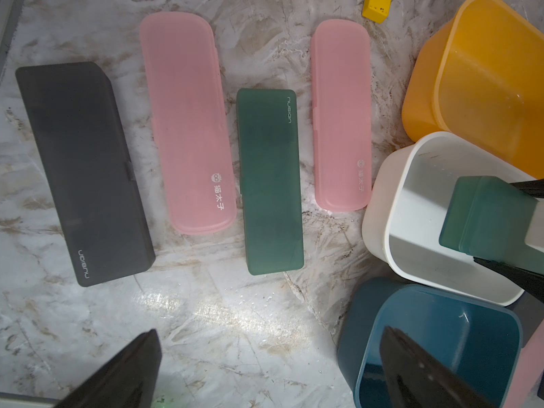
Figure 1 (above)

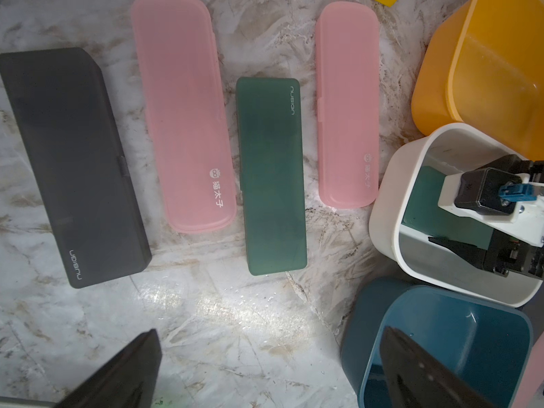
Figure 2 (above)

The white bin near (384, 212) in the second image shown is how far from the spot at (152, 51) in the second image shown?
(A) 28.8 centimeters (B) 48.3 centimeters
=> A
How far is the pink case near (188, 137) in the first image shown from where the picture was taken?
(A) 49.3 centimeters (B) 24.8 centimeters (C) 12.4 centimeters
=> B
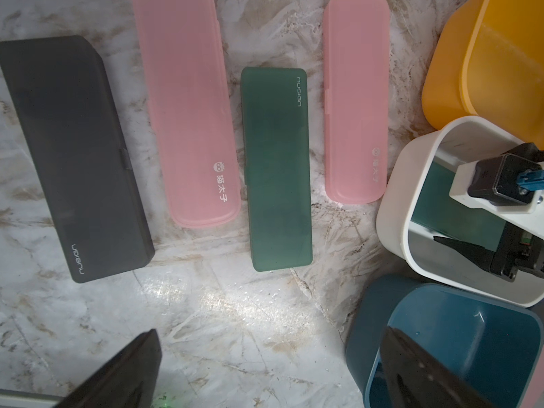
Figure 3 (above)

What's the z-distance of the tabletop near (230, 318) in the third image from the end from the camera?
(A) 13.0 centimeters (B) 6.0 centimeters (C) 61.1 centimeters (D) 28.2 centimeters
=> D
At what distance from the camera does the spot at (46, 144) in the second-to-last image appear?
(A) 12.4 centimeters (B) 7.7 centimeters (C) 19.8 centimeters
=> C
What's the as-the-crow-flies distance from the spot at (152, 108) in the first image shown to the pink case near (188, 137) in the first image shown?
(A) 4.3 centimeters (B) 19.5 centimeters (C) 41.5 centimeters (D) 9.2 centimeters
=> A
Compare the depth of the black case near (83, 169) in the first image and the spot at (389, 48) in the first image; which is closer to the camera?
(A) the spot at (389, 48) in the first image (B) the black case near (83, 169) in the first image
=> B
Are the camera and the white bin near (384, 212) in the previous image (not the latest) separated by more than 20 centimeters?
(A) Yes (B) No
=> A
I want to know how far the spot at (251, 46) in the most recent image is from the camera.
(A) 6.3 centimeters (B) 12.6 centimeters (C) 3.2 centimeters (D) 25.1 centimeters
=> D
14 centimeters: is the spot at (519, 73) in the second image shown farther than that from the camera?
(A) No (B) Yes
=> B
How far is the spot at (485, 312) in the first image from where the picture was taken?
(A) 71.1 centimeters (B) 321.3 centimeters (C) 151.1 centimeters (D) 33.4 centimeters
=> D
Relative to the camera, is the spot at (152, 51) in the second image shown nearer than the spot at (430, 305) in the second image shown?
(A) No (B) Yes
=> B
